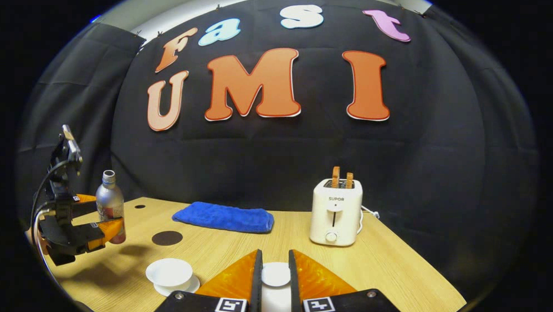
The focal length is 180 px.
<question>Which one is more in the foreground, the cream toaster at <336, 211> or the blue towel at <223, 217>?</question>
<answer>The cream toaster.</answer>
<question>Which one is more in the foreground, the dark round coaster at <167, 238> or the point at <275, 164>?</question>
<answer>The dark round coaster at <167, 238>.</answer>
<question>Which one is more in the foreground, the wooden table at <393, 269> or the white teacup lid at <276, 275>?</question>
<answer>The white teacup lid.</answer>
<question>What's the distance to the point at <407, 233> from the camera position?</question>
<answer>577 millimetres.</answer>
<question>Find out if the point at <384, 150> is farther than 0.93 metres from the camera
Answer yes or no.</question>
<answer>No.</answer>
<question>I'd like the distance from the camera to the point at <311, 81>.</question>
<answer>634 millimetres.</answer>
